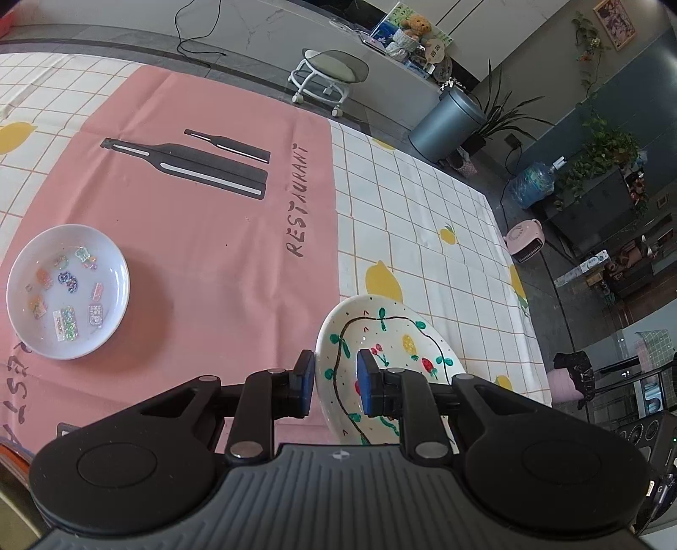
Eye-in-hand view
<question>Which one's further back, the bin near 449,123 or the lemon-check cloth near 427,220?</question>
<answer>The bin, it's more distant.</answer>
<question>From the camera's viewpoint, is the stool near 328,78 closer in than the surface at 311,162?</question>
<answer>No</answer>
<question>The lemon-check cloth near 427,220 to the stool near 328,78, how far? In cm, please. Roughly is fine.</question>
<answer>approx 101 centimeters</answer>
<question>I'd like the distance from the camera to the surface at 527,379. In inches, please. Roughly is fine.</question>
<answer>Looks like 16 inches.</answer>
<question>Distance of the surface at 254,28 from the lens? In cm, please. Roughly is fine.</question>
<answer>About 105 centimeters.</answer>
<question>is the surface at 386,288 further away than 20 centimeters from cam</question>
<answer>Yes</answer>
